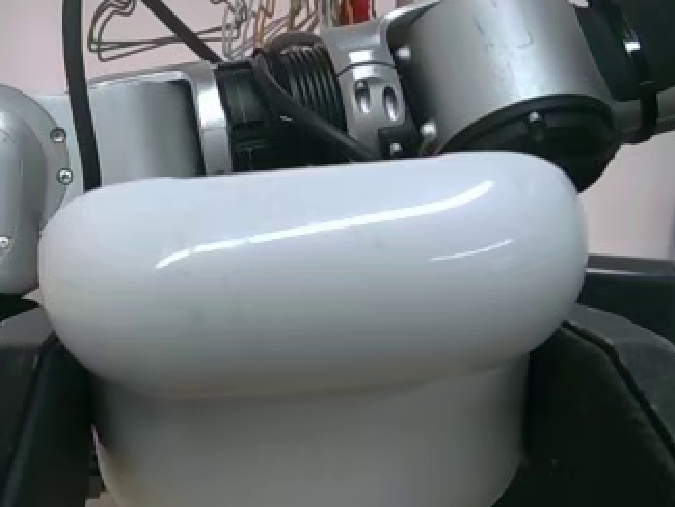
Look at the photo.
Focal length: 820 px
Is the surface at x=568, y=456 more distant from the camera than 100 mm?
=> no
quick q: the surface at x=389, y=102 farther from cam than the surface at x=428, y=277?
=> yes
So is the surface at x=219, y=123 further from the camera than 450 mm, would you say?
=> no
